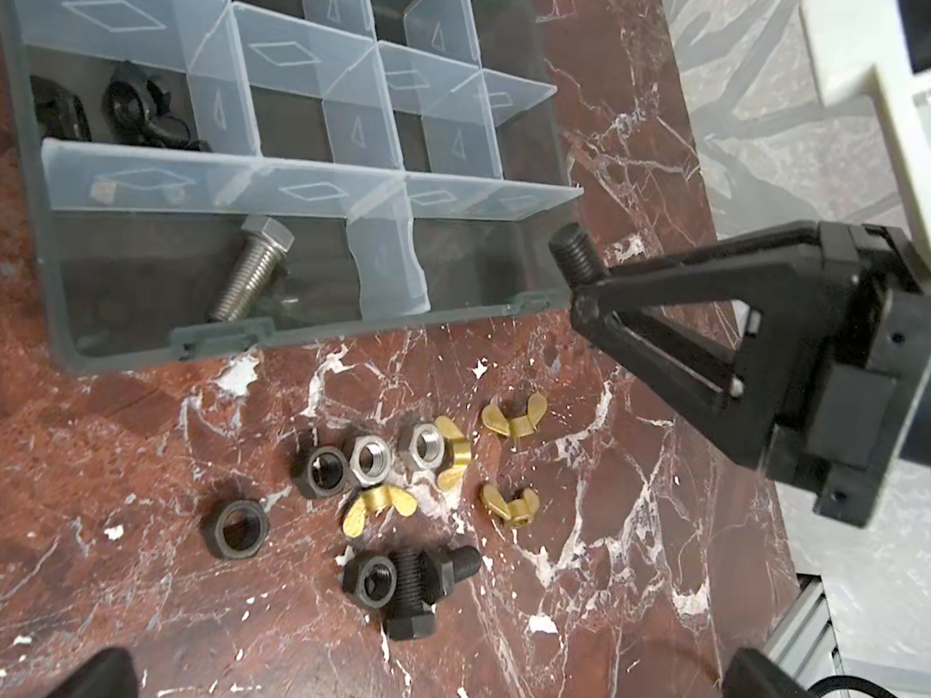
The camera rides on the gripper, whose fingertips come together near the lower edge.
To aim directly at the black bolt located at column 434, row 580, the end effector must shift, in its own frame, down.
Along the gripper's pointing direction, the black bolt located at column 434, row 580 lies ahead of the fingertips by 6.2 inches.
